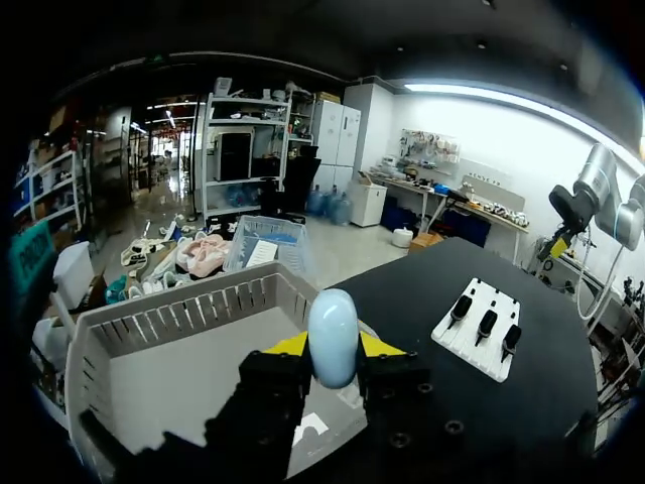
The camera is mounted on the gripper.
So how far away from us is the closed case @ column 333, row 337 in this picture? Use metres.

0.089

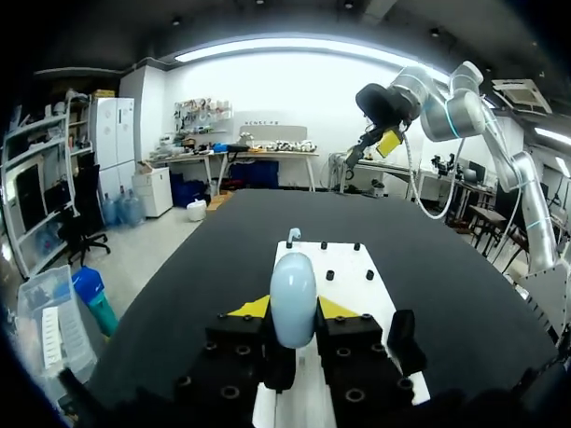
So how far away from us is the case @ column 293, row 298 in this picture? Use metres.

0.082

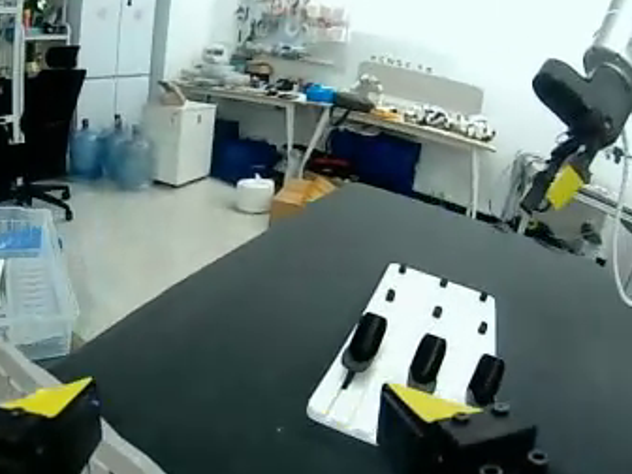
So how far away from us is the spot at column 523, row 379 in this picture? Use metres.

0.371

